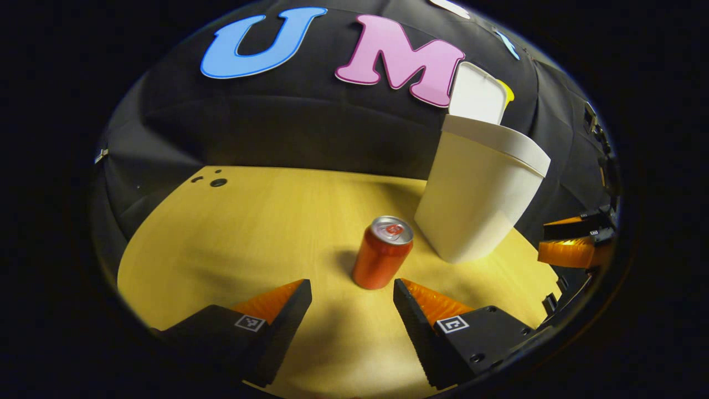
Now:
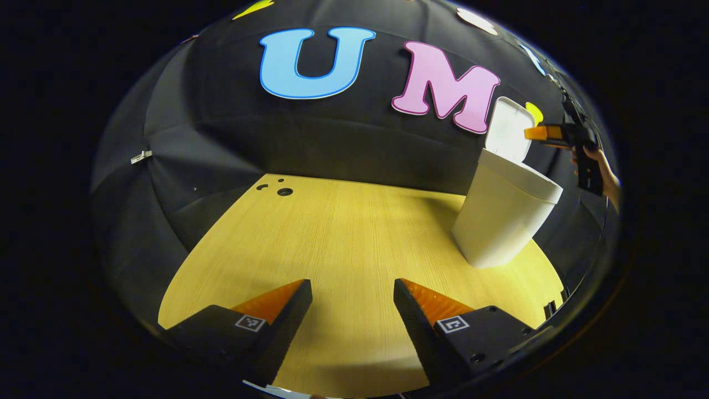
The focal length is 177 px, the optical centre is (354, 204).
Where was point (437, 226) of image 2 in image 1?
[397, 214]
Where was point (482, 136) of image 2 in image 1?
[444, 110]
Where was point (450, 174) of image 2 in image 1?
[408, 155]
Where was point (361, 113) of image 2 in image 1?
[300, 87]
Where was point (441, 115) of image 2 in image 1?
[394, 85]
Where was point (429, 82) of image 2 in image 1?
[380, 51]
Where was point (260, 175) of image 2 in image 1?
[198, 168]
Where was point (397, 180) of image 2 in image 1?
[347, 163]
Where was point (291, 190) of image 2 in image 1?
[226, 181]
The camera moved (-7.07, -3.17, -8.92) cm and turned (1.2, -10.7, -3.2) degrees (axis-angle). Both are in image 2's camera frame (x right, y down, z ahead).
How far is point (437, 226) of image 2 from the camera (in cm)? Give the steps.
In image 1: (397, 214)
Lens distortion: too large to triangulate
Depth by eye ≈ 49.7 cm
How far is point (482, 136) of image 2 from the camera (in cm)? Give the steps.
In image 1: (444, 110)
Lens distortion: too large to triangulate
Depth by eye ≈ 45.6 cm
